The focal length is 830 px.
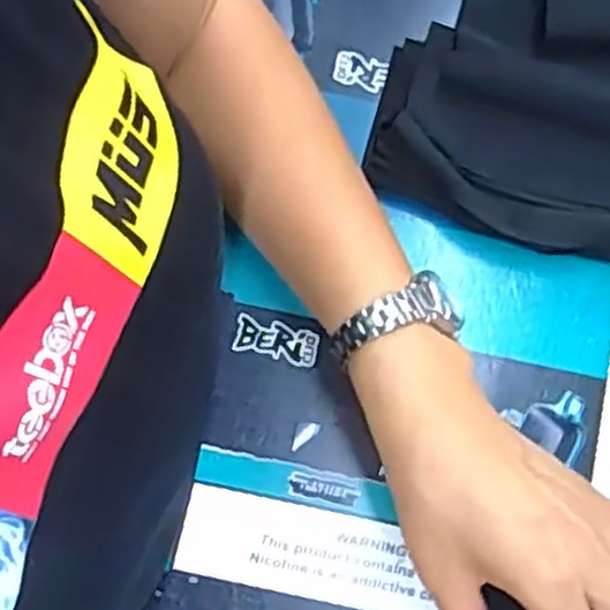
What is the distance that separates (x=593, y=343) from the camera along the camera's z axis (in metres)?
0.408

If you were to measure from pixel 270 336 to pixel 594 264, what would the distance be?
0.169 meters

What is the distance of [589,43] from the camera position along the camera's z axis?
16.53 inches

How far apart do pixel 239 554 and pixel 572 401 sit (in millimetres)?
178

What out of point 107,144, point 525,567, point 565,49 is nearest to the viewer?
point 107,144

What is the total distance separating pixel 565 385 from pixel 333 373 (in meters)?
0.115

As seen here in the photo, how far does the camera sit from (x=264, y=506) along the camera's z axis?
38.8 cm

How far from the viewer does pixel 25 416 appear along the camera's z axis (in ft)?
0.715

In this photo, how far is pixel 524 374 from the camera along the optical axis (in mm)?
405

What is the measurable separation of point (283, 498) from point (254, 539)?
2.3 centimetres

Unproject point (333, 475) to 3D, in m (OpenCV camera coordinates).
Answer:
(0.014, 0.084, 0.392)

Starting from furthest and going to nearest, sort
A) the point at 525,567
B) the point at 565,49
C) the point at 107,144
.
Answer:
the point at 565,49, the point at 525,567, the point at 107,144

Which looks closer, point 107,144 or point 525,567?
point 107,144

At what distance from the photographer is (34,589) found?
22.9 centimetres

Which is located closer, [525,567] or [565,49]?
[525,567]

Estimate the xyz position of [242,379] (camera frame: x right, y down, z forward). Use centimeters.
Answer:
(-3.0, 3.9, 40.8)

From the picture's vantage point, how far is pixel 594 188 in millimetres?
411

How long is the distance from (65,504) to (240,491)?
0.520 feet

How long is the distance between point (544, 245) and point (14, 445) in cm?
28.1

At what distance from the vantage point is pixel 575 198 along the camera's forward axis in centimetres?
41.2

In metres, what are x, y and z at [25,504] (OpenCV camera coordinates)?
(-0.077, 0.056, 0.226)

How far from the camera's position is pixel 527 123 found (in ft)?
1.381
